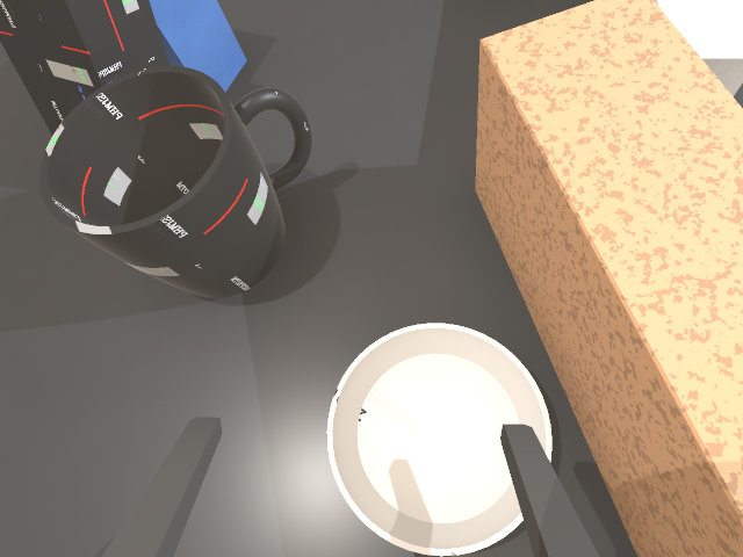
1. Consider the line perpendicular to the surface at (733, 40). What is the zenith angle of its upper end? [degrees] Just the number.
0
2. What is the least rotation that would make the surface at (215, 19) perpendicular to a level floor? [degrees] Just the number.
0
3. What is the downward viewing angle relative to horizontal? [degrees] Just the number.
64
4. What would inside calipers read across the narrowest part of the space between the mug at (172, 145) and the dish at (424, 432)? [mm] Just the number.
76
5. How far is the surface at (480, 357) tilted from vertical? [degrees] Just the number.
32
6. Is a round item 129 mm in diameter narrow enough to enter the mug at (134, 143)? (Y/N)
N.
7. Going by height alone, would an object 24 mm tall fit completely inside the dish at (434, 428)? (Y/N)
N.
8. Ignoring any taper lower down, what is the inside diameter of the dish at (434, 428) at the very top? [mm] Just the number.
91
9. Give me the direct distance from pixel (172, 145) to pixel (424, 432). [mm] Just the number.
201
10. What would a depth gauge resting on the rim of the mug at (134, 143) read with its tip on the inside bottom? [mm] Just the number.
88
